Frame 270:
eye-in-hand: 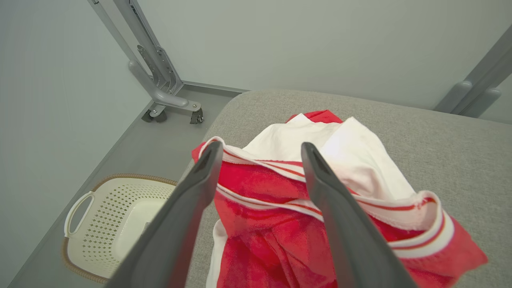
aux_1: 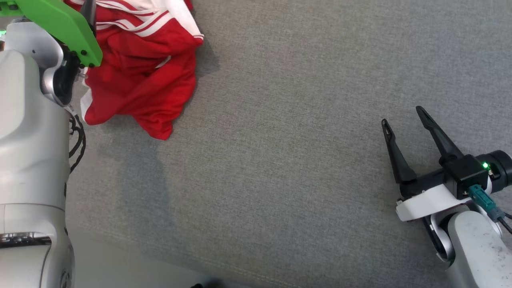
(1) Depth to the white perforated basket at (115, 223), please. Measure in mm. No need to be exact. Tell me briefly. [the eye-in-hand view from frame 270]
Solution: The white perforated basket at (115, 223) sits about 534 mm away.
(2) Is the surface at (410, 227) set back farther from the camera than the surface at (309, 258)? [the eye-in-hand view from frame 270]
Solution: no
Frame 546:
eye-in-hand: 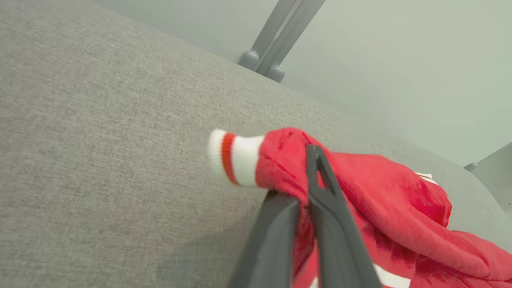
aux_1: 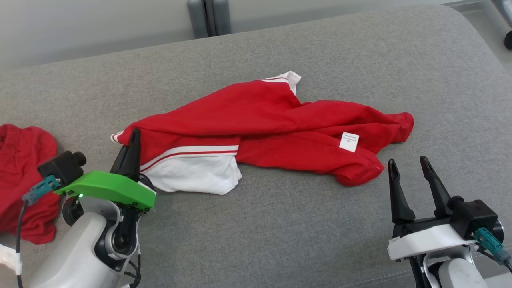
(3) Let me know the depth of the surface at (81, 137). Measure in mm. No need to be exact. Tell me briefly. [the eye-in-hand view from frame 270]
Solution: 593 mm, roughly.
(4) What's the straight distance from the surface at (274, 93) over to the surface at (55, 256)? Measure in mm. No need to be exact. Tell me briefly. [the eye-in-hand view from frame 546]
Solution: Somewhere around 256 mm.
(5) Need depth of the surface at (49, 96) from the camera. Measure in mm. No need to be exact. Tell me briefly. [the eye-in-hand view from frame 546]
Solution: About 194 mm.
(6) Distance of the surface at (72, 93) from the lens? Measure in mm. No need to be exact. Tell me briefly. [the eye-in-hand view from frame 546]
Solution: Depth: 203 mm.
